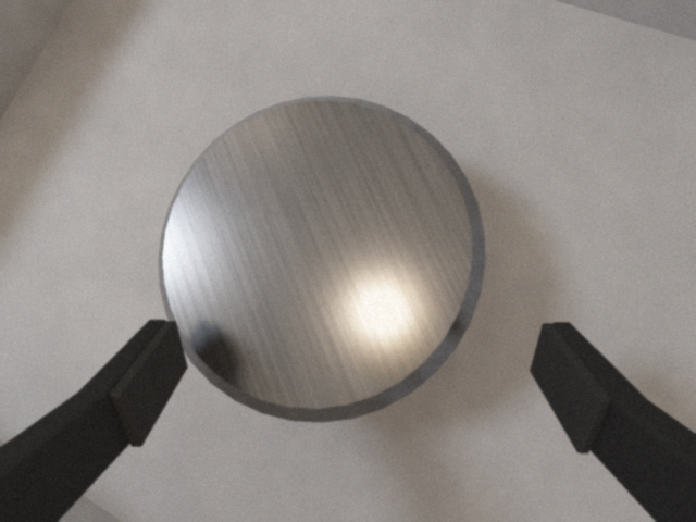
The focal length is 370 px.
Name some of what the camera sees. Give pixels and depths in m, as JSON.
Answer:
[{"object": "can", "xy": [322, 259], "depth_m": 0.090}, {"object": "tray", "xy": [535, 159], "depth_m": 0.124}]

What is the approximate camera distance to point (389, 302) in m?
0.087

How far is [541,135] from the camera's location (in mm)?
125

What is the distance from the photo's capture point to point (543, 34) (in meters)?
0.131

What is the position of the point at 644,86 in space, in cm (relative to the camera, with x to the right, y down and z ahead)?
(9.9, -5.8, 12.4)

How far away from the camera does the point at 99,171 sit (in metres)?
0.142

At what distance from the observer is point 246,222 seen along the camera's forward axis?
94 mm

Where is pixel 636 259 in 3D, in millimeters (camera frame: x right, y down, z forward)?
(89, -1, 115)

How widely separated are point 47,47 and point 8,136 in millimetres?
41

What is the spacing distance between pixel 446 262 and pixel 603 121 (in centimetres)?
8.5

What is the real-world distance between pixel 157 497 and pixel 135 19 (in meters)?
0.180

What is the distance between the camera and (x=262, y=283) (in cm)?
9.1

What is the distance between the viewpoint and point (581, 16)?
0.130 meters

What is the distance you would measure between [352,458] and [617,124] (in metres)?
0.137

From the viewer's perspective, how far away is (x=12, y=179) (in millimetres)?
146

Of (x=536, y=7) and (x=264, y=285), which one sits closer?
(x=264, y=285)

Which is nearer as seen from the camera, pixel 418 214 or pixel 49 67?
pixel 418 214
